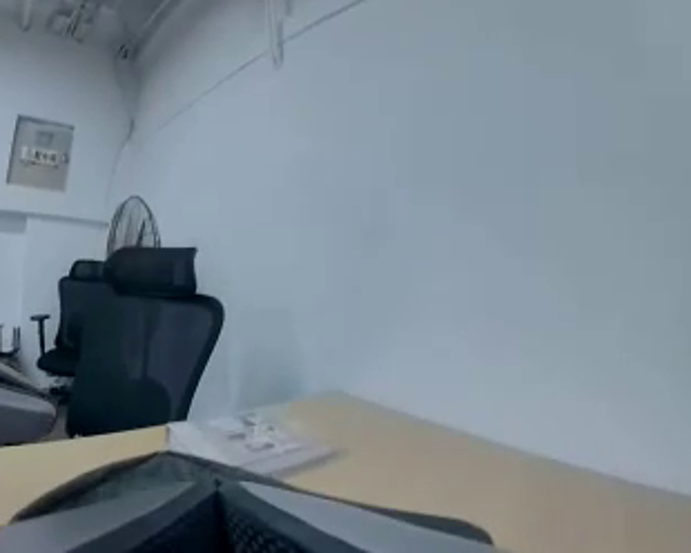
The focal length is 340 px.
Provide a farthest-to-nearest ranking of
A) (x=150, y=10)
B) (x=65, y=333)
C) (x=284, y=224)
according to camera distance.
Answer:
(x=150, y=10), (x=65, y=333), (x=284, y=224)

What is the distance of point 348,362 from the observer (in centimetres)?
102.5

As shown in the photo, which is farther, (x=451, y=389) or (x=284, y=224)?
(x=284, y=224)

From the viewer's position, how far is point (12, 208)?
146.6cm

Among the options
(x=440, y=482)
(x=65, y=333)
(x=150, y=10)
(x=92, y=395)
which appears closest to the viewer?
(x=440, y=482)

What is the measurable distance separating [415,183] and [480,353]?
18.25 inches

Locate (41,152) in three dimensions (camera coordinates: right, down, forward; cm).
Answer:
(-195.1, -94.8, 161.9)

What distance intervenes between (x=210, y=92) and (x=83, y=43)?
1499mm

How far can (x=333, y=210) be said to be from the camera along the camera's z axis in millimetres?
1109

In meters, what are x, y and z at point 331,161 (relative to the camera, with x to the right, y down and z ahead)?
(-0.035, -0.378, 1.128)

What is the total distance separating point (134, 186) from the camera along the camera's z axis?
1973mm

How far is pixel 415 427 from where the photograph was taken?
0.81 meters

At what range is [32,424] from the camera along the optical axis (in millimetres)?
120

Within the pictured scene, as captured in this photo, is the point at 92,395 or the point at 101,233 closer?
the point at 92,395

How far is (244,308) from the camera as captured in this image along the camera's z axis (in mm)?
1298

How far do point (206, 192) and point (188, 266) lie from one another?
2.485ft

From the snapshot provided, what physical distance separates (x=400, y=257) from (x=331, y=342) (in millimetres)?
333

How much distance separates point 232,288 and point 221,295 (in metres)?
0.08

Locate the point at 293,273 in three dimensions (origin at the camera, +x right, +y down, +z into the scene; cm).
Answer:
(-17.7, -1.3, 117.4)

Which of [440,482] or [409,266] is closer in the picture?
[440,482]

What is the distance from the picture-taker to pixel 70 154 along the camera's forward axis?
1.79m

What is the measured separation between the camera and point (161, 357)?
807 millimetres

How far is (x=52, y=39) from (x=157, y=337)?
2.61m
